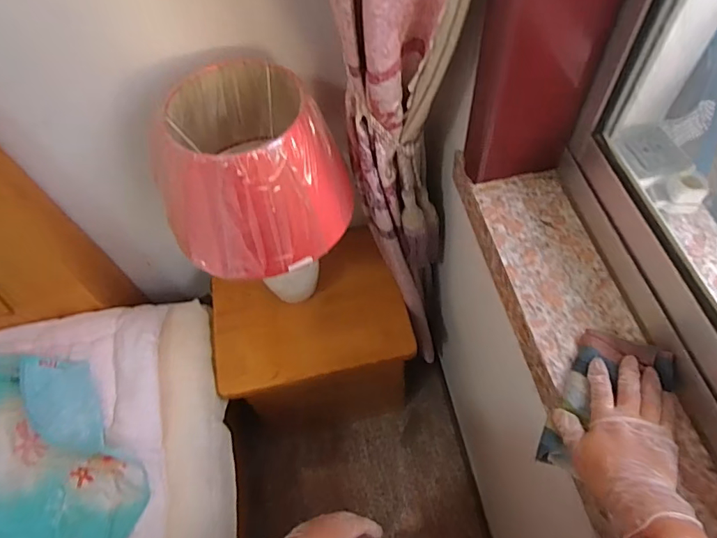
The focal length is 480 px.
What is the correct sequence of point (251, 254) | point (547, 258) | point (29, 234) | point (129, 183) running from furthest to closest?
point (129, 183) > point (29, 234) > point (251, 254) > point (547, 258)

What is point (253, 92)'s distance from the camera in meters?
0.749

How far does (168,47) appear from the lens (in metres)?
0.890

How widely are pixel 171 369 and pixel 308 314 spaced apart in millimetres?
288

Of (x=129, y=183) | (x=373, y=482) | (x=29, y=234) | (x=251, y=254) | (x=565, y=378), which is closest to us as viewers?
(x=565, y=378)

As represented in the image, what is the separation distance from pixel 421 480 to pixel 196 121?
98.2 cm

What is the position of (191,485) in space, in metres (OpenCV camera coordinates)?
(-0.281, 0.364, 0.794)

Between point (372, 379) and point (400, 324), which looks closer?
point (400, 324)

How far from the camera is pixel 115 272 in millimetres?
1054

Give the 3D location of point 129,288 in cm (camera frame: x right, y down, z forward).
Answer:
(-52.0, 4.6, 109.2)

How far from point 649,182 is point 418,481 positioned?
0.904 m

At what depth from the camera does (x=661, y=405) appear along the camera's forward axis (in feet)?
1.551

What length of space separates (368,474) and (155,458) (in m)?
0.597

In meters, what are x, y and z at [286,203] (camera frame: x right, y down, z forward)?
(-0.096, -0.087, 0.641)

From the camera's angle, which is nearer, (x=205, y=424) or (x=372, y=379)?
(x=205, y=424)

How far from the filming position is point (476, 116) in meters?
0.625

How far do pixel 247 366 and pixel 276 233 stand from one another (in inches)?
15.20

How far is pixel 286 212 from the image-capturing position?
65.0 cm

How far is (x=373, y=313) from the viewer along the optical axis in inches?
39.67

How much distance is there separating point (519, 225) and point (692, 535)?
15.04 inches

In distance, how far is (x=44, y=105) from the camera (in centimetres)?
82.7

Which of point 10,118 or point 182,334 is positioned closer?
point 10,118

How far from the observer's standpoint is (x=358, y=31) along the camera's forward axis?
522 mm
